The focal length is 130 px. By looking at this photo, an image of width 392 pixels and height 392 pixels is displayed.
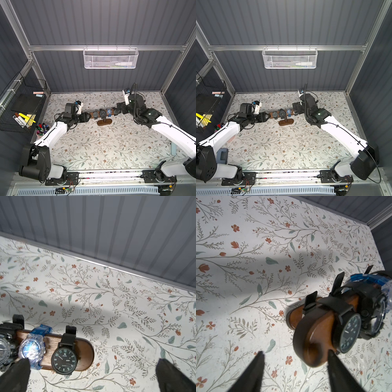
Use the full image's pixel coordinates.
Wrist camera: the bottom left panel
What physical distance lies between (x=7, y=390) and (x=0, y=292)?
44.5 cm

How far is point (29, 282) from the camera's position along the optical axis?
453mm

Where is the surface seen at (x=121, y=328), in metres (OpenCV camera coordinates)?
(0.070, 0.097, 0.407)

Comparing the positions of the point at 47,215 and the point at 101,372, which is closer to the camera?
the point at 101,372

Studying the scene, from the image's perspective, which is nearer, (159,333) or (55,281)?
(159,333)

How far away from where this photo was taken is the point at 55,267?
499 millimetres

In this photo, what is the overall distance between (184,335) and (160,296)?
0.135 meters

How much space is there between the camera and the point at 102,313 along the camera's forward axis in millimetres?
425

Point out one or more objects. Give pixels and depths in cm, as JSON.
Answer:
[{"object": "black round-faced watch", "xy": [64, 360], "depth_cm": 19.9}]

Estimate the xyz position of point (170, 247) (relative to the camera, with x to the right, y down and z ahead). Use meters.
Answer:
(0.242, -0.146, 0.450)

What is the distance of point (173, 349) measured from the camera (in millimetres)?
392

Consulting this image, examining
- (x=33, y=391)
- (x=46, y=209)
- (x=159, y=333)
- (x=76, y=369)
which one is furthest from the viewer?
(x=46, y=209)

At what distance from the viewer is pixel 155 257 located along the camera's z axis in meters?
0.491

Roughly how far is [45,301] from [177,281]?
0.519 m

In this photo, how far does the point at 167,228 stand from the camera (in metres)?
0.404

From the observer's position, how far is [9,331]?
204 mm

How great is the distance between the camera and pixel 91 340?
378mm

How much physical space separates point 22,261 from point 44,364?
417 millimetres
